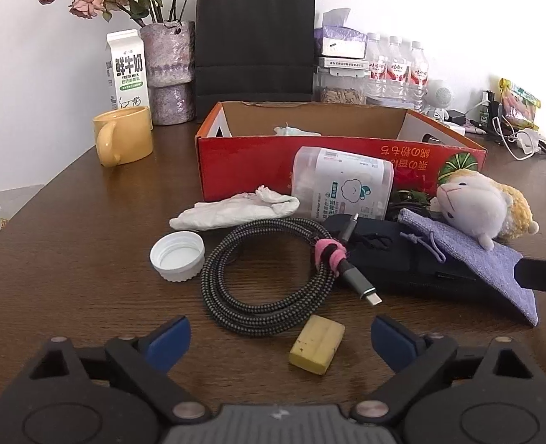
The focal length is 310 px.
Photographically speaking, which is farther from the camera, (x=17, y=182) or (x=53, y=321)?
(x=17, y=182)

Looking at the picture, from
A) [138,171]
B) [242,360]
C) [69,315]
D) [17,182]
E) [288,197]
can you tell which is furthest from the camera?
[17,182]

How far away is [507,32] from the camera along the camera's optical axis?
62.5cm

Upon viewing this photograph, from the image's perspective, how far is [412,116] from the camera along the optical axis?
0.472 meters

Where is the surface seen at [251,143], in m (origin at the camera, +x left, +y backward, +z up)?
(0.020, -0.283, 0.073)

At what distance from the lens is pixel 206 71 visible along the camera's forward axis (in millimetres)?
607

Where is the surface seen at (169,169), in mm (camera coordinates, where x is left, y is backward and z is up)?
(142, -412, 73)

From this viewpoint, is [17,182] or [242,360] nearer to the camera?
[242,360]

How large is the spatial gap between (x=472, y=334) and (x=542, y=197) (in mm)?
398

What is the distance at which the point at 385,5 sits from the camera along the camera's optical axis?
62.1cm

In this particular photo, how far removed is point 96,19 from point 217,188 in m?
0.700

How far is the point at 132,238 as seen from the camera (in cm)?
27.0

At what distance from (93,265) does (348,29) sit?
0.625 meters

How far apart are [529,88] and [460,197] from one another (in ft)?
3.198

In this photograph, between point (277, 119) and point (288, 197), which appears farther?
point (277, 119)

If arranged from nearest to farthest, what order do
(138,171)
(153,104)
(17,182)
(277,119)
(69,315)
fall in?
(69,315)
(138,171)
(277,119)
(153,104)
(17,182)

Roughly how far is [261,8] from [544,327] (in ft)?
2.279

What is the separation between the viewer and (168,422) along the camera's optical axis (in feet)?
0.176

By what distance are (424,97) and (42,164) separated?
1.125 m

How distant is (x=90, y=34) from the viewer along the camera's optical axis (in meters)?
0.607

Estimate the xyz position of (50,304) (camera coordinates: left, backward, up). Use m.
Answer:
(0.174, -0.192, -0.060)

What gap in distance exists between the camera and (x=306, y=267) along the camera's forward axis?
0.235m

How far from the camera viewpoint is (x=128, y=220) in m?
0.297
